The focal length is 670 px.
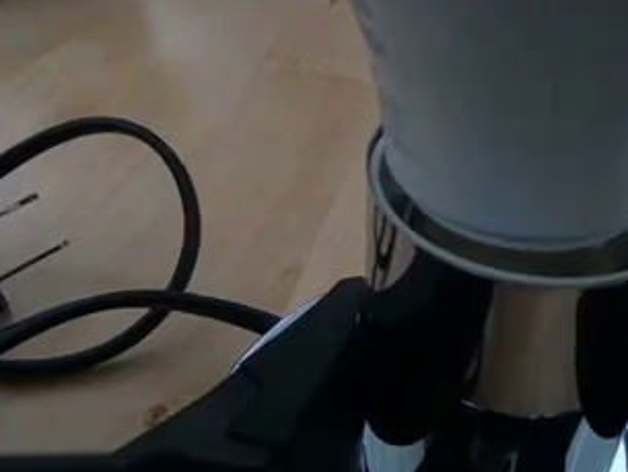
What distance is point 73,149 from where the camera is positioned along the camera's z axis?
0.220 m

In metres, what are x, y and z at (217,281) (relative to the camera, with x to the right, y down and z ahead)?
(-0.023, 0.011, 0.175)

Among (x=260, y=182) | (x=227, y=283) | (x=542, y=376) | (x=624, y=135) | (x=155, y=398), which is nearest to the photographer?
(x=624, y=135)

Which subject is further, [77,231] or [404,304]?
[77,231]

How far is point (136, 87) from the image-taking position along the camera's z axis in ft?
0.815

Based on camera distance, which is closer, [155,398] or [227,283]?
[155,398]

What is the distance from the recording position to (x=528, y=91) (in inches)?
2.32

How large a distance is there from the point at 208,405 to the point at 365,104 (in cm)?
18.4

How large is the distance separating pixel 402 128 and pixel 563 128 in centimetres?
1.9

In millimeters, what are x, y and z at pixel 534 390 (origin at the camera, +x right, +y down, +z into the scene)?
(28, 20, 84)

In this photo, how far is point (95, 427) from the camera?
0.478 feet

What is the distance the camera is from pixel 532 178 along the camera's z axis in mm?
68

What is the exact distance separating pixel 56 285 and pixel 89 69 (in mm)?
113

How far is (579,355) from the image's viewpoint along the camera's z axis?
0.267ft

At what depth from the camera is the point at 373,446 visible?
0.096m

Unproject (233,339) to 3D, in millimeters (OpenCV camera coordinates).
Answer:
(-18, 24, 161)

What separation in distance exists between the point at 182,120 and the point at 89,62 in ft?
0.184

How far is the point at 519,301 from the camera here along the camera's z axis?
3.02 inches

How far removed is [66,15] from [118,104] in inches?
3.17

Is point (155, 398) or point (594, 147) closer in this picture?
point (594, 147)

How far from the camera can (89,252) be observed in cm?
18.4

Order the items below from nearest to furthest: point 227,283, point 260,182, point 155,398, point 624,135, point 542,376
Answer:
1. point 624,135
2. point 542,376
3. point 155,398
4. point 227,283
5. point 260,182
